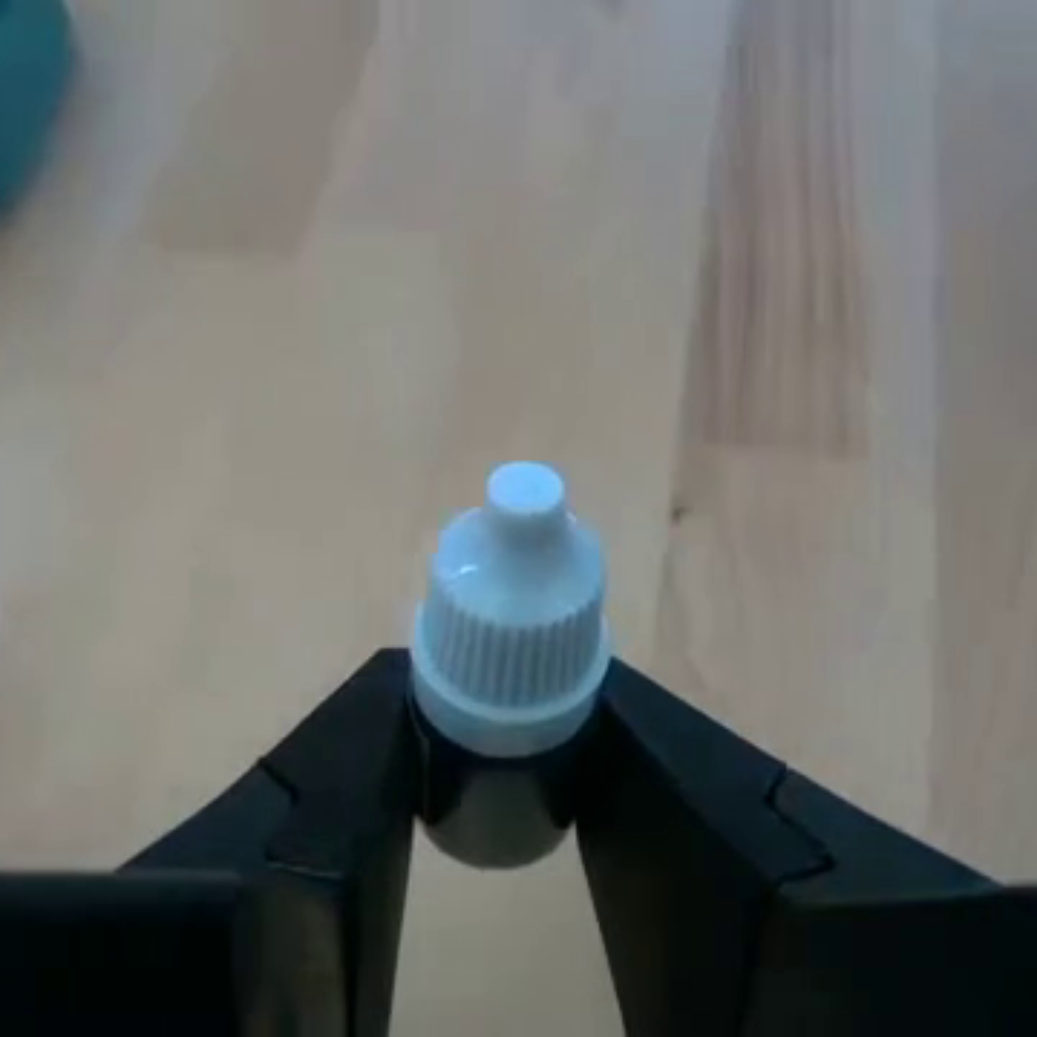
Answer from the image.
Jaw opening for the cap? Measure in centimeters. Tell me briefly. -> Edge to edge, the cap spans 1.5 cm.
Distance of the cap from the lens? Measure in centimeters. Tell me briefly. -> The cap sits 7.3 cm from the camera.
